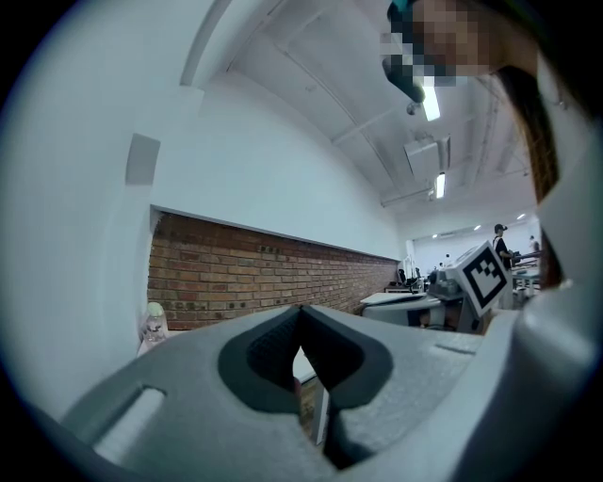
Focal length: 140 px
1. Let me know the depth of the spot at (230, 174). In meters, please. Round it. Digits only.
0.81
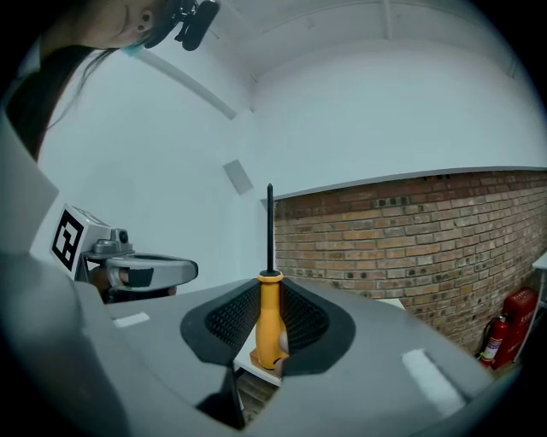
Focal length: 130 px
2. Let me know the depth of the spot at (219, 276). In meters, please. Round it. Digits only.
0.69
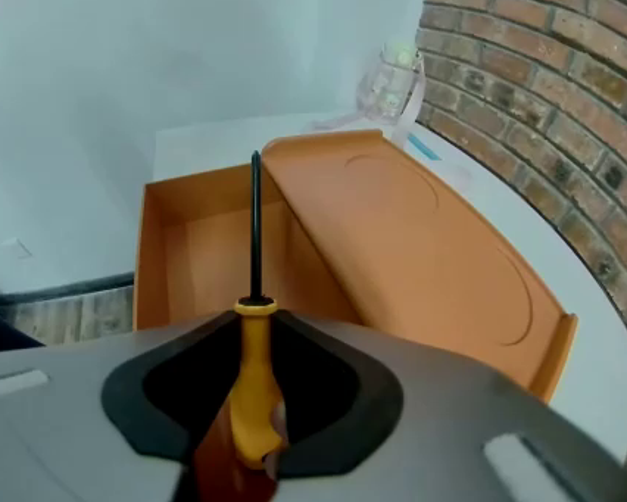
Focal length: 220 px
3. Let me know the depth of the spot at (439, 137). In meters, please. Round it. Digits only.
0.47
